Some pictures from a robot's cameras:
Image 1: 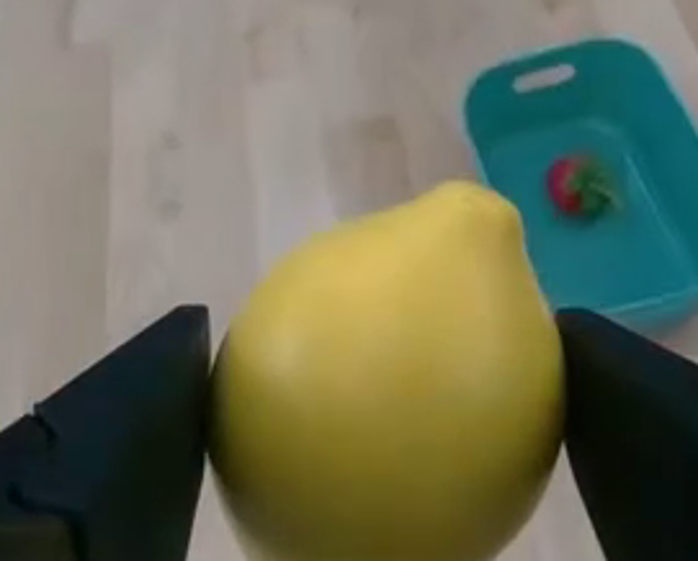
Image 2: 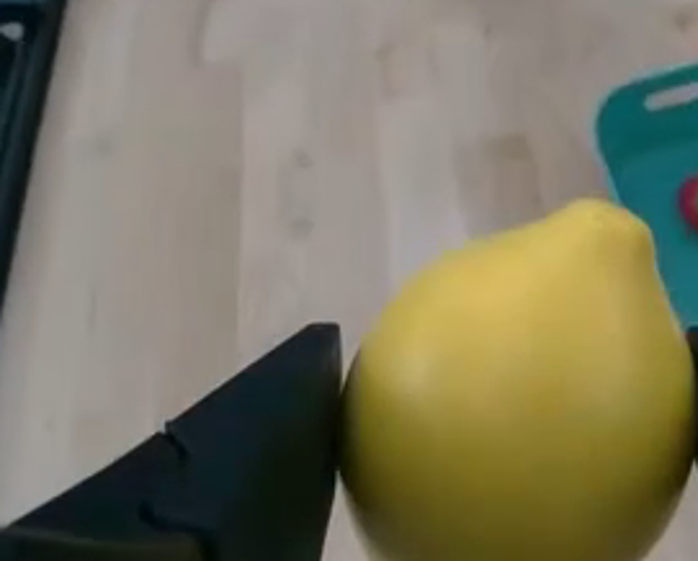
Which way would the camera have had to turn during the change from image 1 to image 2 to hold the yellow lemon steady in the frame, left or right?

Right.

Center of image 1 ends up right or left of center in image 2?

Right.

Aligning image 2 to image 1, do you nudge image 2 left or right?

Left.

